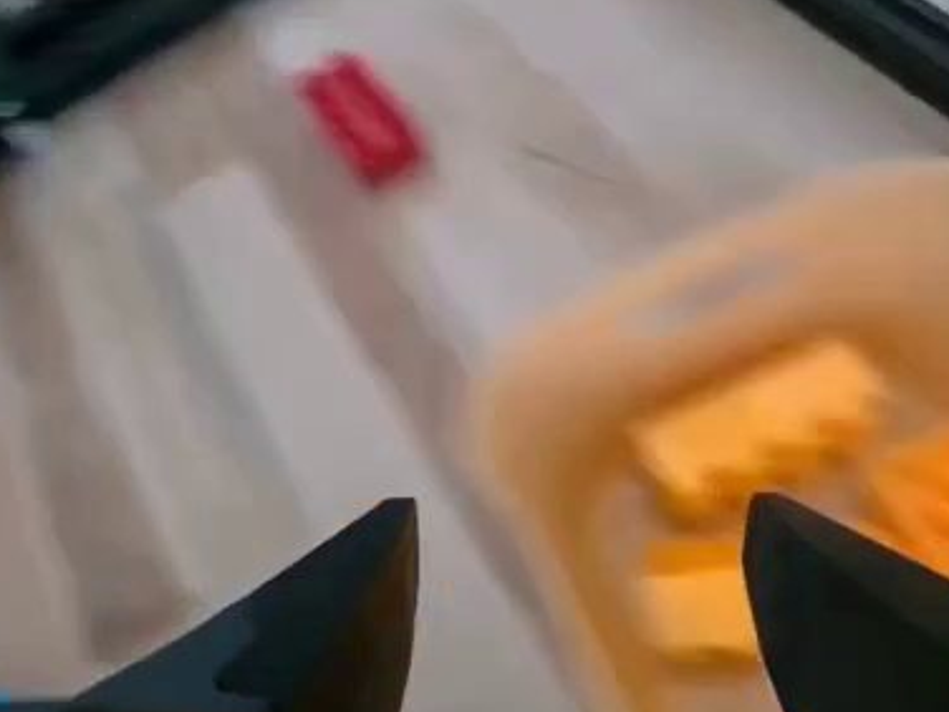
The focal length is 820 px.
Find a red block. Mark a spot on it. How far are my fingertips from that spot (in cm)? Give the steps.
Where the fingertips would meet: pixel (584, 531), depth: about 10.9 cm
Red block: pixel (369, 132), depth: about 32.7 cm
Ahead = object depth - fingertip depth = 32.7 - 10.9 = 21.8 cm
Right of the fingertips: about -6.5 cm
Down from the fingertips: about -12.2 cm
Total distance = sqrt(ahead^2 + right^2 + down^2) = sqrt(21.8^2 + (-6.5)^2 + (-12.2)^2) = 25.8 cm
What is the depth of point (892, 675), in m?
0.07
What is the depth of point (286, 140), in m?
0.36
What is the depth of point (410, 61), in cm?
36.9
